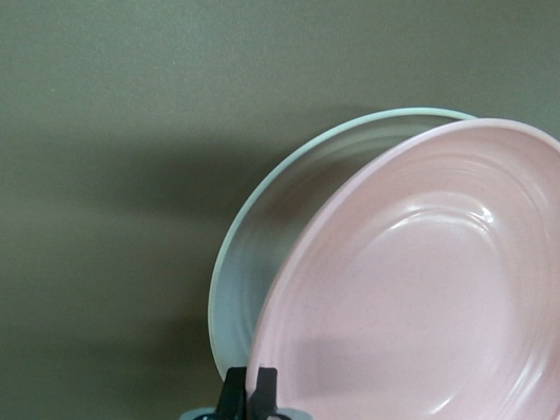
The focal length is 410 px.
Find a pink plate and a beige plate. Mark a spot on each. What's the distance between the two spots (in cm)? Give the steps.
Pink plate: at (442, 318), depth ≈ 20.3 cm
Beige plate: at (252, 254), depth ≈ 19.9 cm
Offset in the image plane ≈ 9.9 cm
Depth offset = 20.3 - 19.9 = 0.4 cm
Distance = √(offset in the image plane² + depth offset²) = √(9.9² + 0.4²) = 9.9 cm
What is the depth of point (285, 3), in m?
0.178
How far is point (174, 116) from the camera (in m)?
0.184
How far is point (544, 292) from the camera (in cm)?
21.5
